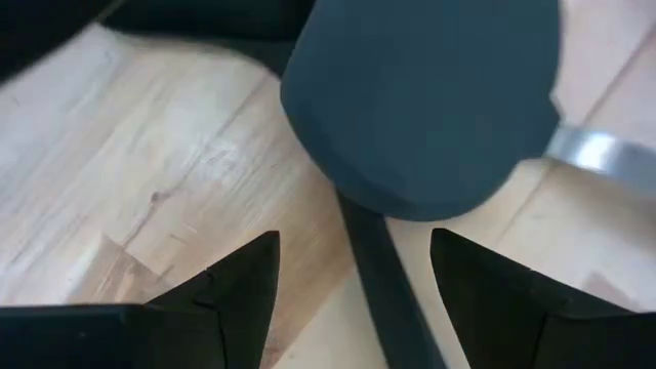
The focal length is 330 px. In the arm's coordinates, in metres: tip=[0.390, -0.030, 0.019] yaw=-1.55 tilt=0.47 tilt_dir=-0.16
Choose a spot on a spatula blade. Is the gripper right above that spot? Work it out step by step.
Spatula blade: pixel (420, 103)
Where the gripper would land: (348, 241)
Error right in the image ~ 0.021 m
Error up in the image ~ 0.049 m
Image right, in the arm's axes = (cos(yaw), sin(yaw)) = (cos(-1.55), sin(-1.55)) = (0.021, -1.000)
Image up, in the arm's axes = (-sin(yaw), cos(yaw)) = (1.000, 0.021)
Move = error right * image right + error up * image up = 0.021 * (0.021, -1.000) + 0.049 * (1.000, 0.021) = (0.049, -0.020) m
Target = tip + move = (0.390, -0.030) + (0.049, -0.020) = (0.439, -0.050) m
Distance to move = sqrt(0.049**2 + (-0.020)**2) = 0.053 m
Lined up (within 0.02 m)? 0.053 >= 0.02, so no
